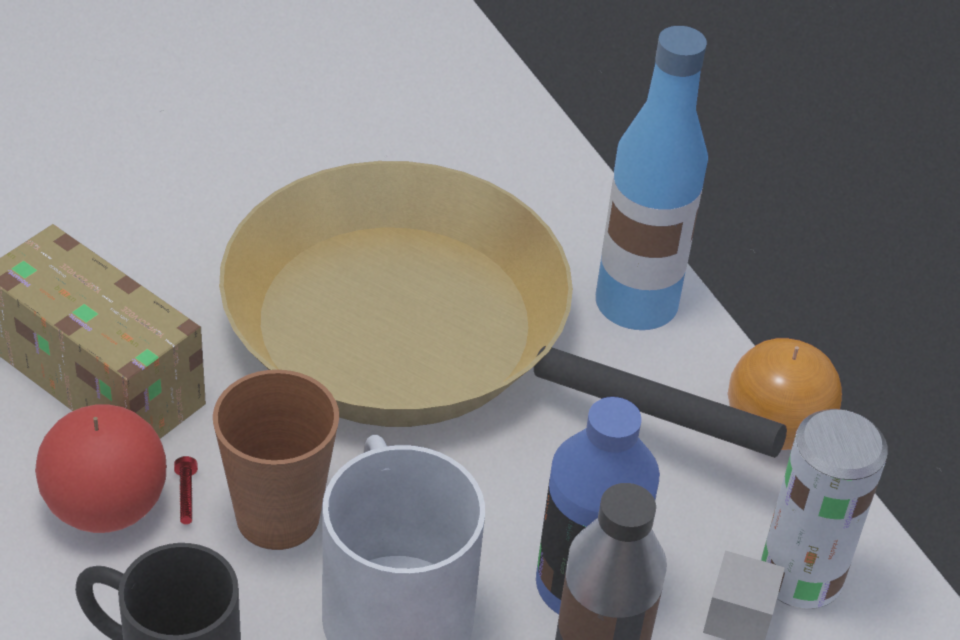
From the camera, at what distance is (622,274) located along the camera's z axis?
1294 millimetres

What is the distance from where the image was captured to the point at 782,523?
1.128 metres

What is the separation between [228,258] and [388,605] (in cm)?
32.8

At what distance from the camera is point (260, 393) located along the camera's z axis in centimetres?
115.3

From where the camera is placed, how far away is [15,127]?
143.4 centimetres

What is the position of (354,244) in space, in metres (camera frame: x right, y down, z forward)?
(-0.091, -0.054, 1.362)

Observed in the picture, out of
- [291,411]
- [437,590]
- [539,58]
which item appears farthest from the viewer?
[539,58]

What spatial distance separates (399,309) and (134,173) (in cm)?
24.1

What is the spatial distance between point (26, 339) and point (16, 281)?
0.129 feet

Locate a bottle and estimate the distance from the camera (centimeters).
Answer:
[655, 192], 123.4 centimeters

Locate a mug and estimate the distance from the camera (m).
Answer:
[402, 531], 1.153 m

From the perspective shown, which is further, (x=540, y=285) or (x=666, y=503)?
(x=540, y=285)

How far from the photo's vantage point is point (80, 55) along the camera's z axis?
1.499m

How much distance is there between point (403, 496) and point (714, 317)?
0.318 meters

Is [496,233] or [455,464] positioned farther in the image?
[496,233]

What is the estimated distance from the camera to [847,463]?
1.075 m

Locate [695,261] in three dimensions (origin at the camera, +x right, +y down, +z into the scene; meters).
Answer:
(0.258, -0.070, 2.260)

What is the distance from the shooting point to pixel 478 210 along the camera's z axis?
4.468 ft

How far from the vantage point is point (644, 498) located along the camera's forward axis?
3.323 feet
